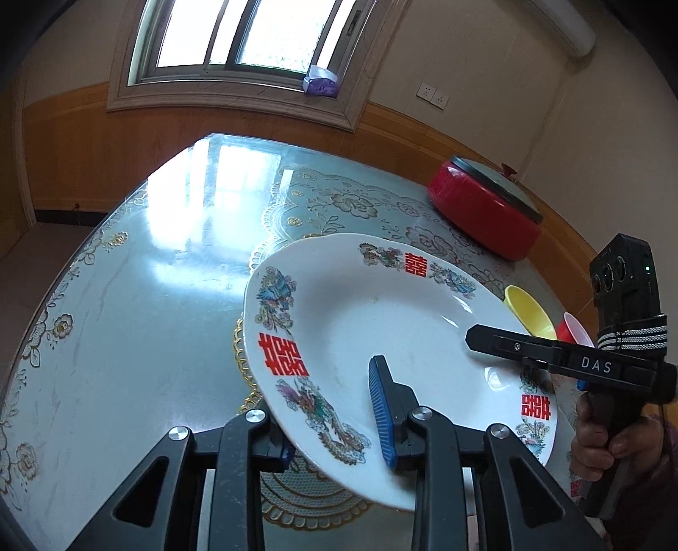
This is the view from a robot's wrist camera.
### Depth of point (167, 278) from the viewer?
Roughly 203 mm from the viewpoint.

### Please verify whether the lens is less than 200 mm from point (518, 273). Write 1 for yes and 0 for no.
0

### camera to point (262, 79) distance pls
Estimated at 888 mm.

